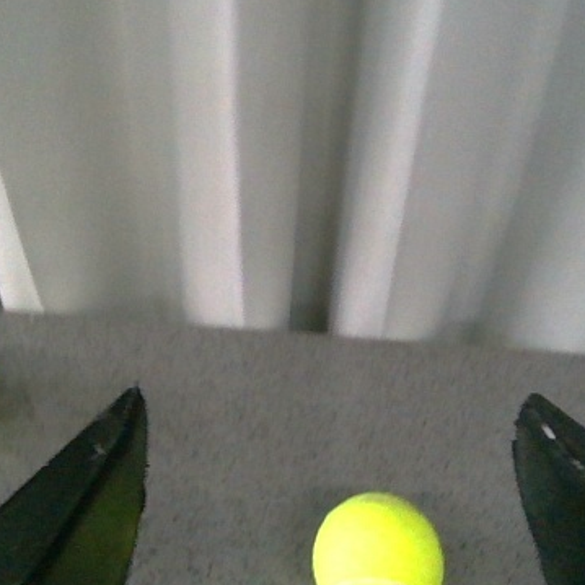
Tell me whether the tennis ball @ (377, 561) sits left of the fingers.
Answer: No.
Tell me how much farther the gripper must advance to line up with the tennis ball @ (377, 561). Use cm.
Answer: 12.3 cm from the fingertips.
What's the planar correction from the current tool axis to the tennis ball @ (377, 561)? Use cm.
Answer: Go 4.4 cm to the right and 21.2 cm down.
